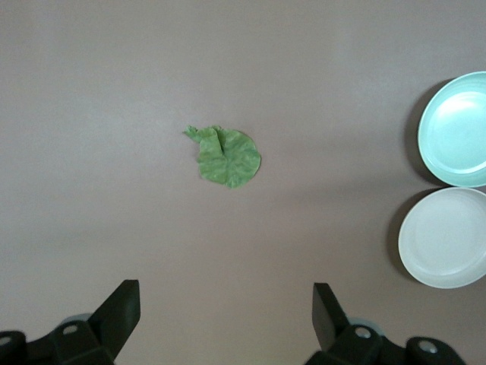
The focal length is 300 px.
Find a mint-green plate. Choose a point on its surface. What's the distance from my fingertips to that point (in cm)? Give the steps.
Where the fingertips would meet: at (226, 297), depth ~ 16.4 cm
Mint-green plate: at (452, 122), depth ~ 52.1 cm
Ahead = object depth - fingertip depth = 52.1 - 16.4 = 35.7 cm
Right of the fingertips ~ 38.1 cm
Down from the fingertips ~ -17.6 cm
Total distance = sqrt(ahead**2 + right**2 + down**2) = sqrt(35.7**2 + 38.1**2 + (-17.6)**2) = 55.1 cm
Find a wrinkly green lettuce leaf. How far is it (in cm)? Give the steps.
Position in the image: (228, 160)
Opposite edges: (210, 180), (229, 129)
Apparent size = sqrt((229 - 210)**2 + (180 - 129)**2) = 54 px
True size ~ 10.1 cm
Distance from the camera = focal length * true size / apparent size = 300 * 10.1 / 54 = 56.1 cm
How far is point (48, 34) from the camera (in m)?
0.509
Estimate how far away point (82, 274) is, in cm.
58.9
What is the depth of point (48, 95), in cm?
52.7
